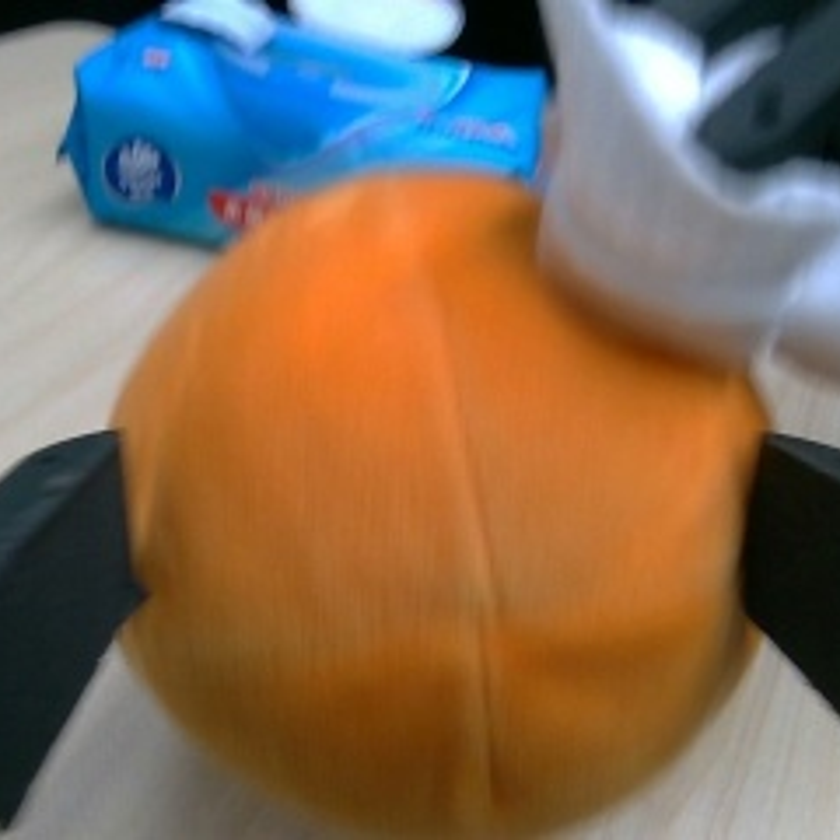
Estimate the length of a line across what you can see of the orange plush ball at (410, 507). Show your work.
Physical span ≈ 8.0 cm
Edge pixels: (182, 309), (684, 745)
Span in the image = √((684 - 182)² + (745 - 309)²) = 665 px
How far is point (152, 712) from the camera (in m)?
0.18
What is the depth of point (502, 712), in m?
0.08
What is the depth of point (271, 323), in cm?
8.6
